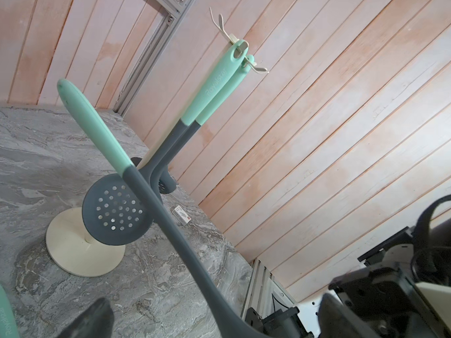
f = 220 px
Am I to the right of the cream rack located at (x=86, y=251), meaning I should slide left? yes
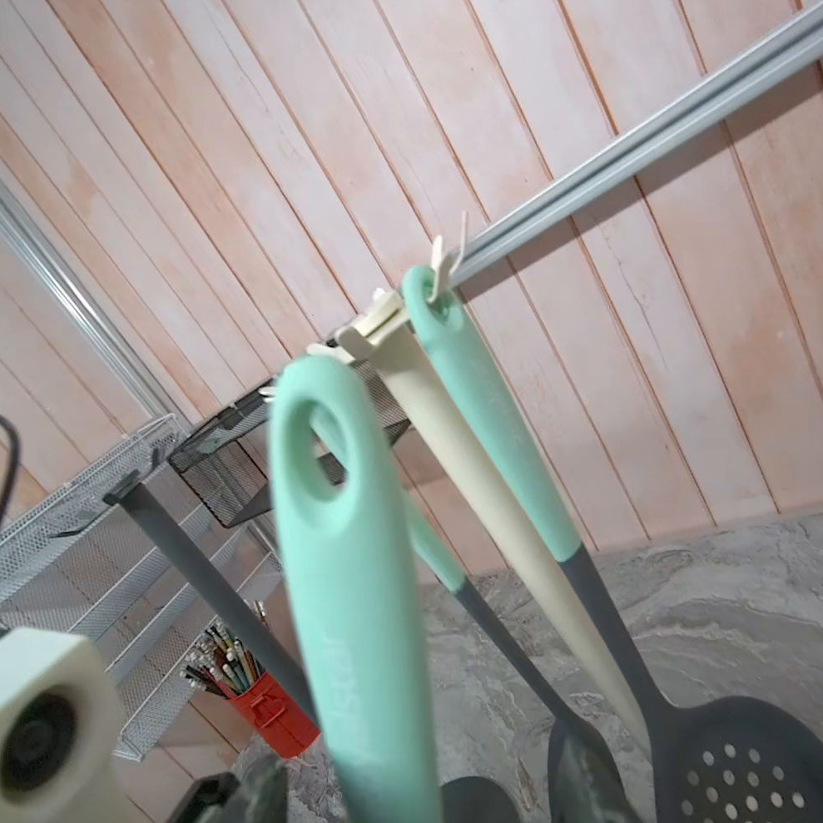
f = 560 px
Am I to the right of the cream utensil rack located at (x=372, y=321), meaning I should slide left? yes
